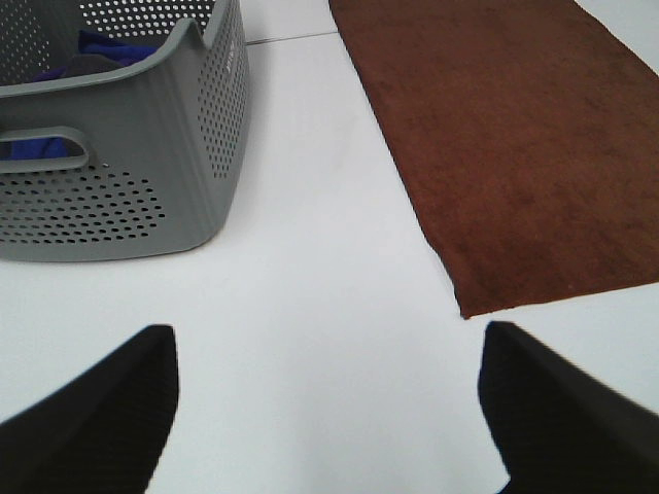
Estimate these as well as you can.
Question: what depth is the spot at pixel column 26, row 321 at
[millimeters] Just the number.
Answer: 428

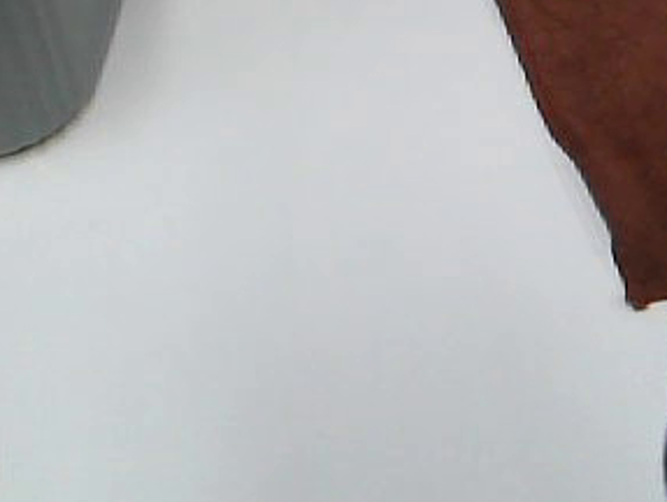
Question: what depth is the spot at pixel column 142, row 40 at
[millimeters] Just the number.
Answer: 498

